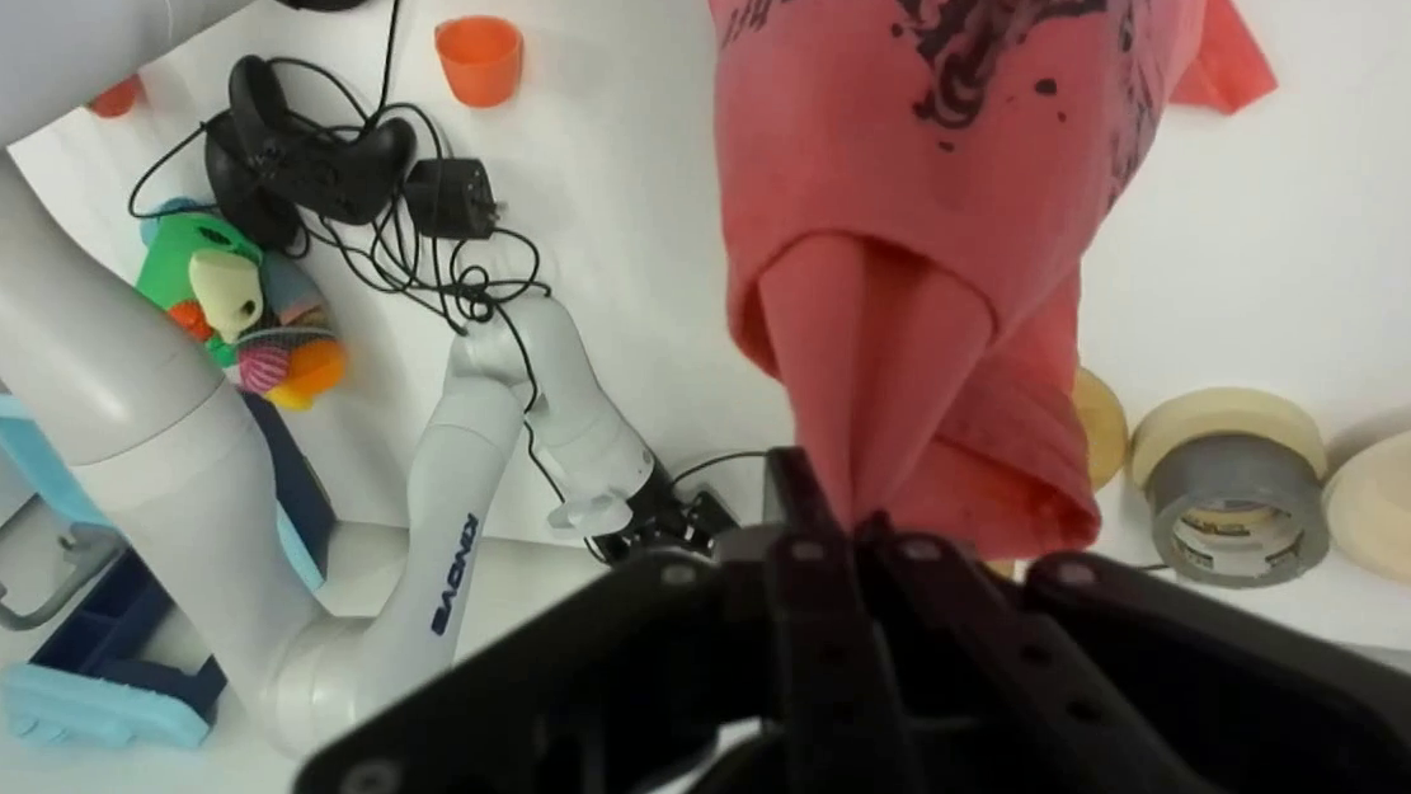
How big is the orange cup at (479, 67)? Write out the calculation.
Real size ≈ 6.1 cm
Opposite edges: (479, 15), (479, 107)
Size in pixels = 107 − 15 = 92 px
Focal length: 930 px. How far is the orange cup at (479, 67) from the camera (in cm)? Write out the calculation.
Distance from the camera = focal length × real size / size in pixels = 930 × 6.1 / 92 = 61.7 cm
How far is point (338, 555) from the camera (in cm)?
116.8
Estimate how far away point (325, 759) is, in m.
0.089
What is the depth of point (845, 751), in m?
0.083
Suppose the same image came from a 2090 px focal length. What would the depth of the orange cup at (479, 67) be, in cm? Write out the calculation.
Distance from the camera = focal length × real size / size in pixels = 2090 × 6.1 / 92 = 138.6 cm
